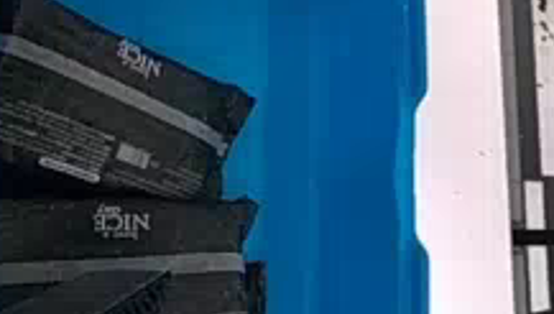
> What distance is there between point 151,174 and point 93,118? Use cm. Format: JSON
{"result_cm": 3.6}
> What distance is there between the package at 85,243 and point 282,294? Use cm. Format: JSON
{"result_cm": 12.9}
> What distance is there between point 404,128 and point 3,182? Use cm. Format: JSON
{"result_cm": 19.2}
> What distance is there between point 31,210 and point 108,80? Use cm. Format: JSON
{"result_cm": 6.2}
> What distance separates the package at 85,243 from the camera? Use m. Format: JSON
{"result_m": 0.244}
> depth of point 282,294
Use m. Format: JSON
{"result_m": 0.334}
